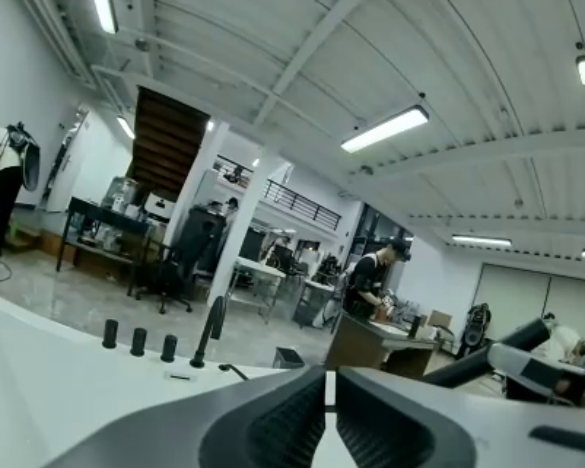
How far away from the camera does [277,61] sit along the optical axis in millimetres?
2115

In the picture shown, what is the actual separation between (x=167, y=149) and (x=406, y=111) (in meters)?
4.100

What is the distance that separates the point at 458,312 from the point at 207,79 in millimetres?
6360

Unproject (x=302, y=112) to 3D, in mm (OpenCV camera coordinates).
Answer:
(93, -1474, 2550)

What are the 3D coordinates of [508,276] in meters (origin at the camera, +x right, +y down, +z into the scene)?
(4.723, 0.825, 3.441)

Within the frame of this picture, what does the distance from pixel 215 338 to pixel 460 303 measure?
5.336 meters

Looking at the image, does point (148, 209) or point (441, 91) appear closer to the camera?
point (441, 91)

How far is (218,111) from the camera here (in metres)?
3.035

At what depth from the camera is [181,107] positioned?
3394 mm

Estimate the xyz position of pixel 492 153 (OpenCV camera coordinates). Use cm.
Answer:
(199.4, -89.7, 167.9)

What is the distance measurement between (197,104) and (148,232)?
1.939 metres

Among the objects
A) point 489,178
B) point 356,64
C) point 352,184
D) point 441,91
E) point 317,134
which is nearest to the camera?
point 441,91

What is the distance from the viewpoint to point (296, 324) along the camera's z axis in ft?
11.744

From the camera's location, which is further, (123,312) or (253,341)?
(253,341)

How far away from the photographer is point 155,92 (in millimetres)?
3119

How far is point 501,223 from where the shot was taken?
2818 millimetres

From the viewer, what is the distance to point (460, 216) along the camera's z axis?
3540 millimetres

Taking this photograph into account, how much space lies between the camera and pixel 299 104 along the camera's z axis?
2.690m

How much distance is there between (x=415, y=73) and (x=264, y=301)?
11.552ft

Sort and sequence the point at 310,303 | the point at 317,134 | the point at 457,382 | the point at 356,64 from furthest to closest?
the point at 310,303, the point at 317,134, the point at 356,64, the point at 457,382

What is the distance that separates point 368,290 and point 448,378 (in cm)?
175.2

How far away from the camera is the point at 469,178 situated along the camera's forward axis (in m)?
2.466

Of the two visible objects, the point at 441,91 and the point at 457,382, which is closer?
the point at 457,382
